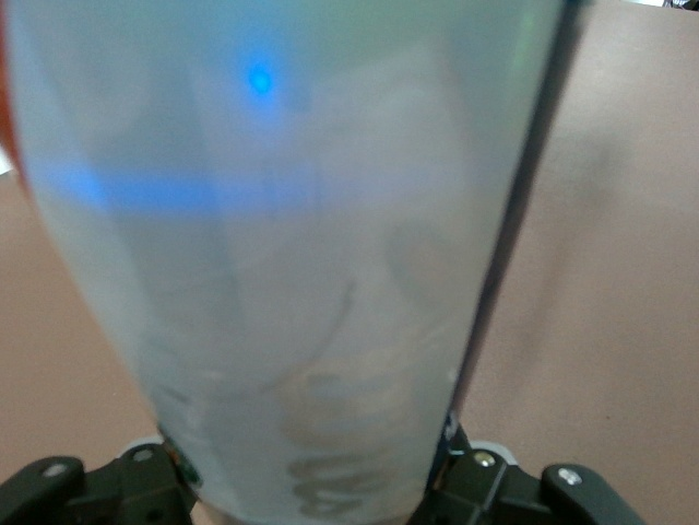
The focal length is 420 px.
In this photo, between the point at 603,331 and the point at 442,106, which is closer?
the point at 442,106

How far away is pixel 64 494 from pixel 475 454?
8.5 centimetres

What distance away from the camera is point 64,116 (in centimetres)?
10.2

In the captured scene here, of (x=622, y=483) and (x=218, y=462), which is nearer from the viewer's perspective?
(x=218, y=462)

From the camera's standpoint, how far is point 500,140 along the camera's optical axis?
257 millimetres

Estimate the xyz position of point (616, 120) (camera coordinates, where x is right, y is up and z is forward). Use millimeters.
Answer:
(287, 159, 457)

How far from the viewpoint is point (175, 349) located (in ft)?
0.346

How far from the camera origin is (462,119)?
12.4 centimetres

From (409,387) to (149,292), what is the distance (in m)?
0.073

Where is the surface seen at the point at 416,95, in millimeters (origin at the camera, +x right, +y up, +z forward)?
(16, 42, 104)

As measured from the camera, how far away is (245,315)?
100mm

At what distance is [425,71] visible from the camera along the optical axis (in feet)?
0.343

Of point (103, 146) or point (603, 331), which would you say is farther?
point (603, 331)

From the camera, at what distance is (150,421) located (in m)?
0.207

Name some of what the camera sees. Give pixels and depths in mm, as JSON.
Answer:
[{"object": "tube", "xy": [307, 275], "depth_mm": 99}]

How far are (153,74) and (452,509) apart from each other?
10.9cm

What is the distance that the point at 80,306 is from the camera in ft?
0.836

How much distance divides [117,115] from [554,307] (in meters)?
0.260
